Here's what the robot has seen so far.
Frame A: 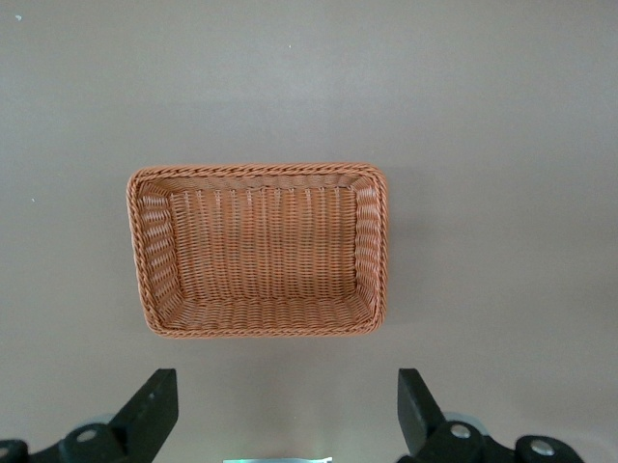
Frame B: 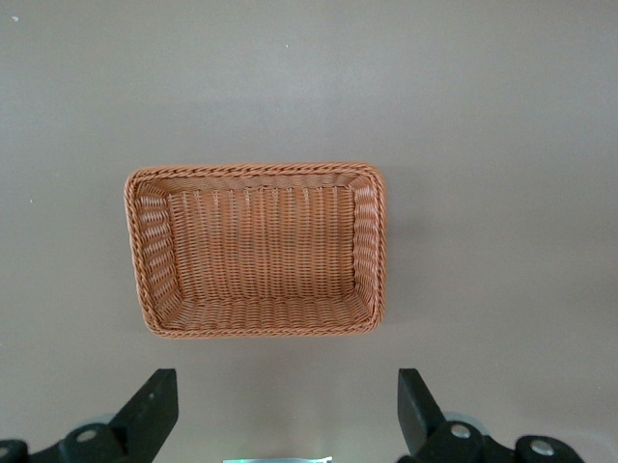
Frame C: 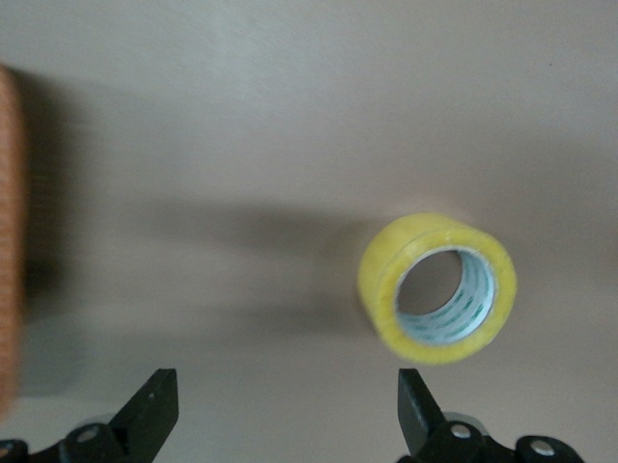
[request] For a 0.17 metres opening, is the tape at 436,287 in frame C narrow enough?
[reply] Yes
